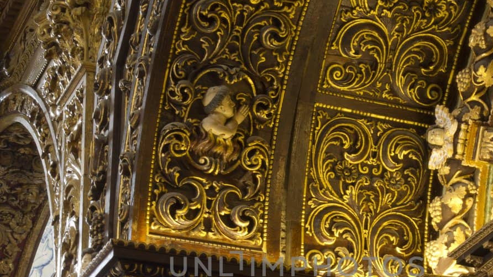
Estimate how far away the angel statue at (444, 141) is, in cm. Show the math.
Opposite edges: (445, 106), (435, 170)
Physical size ≈ 31.7 cm
Size in the image = √((445 - 435)² + (170 - 106)²) = 65 px
Focal length ≈ 1380 px
Distance = focal length × physical size / size in the image = 1380 × 31.7 / 65 = 673.0 cm
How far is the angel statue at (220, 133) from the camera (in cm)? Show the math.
Opposite edges: (229, 88), (211, 170)
Physical size ≈ 39.5 cm
Size in the image = √((229 - 211)² + (170 - 88)²) = 84 px
Distance = focal length × physical size / size in the image = 1380 × 39.5 / 84 = 648.9 cm
